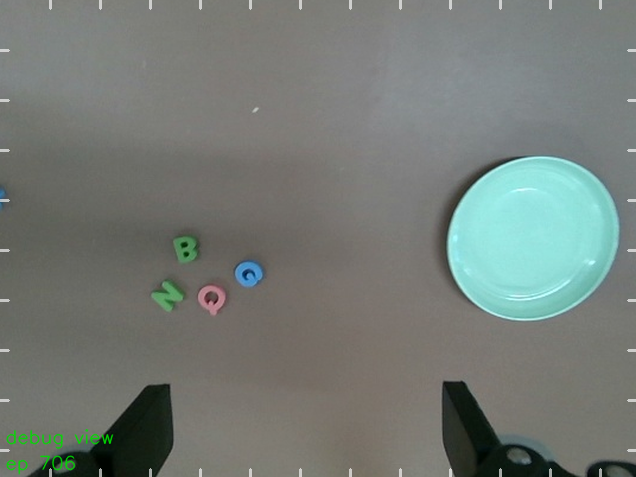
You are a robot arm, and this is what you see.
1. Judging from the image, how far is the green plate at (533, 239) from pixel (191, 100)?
433 mm.
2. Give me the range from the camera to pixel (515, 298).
556 mm.
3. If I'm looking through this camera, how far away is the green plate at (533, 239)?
541 mm.
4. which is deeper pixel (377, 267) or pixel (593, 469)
Pixel (377, 267).
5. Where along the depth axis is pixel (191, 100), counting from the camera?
522 mm.
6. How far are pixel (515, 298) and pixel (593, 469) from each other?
495 mm.
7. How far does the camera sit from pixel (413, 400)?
605 mm.
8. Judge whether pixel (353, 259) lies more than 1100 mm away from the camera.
Nope.
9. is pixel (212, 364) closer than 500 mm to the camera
Nope.
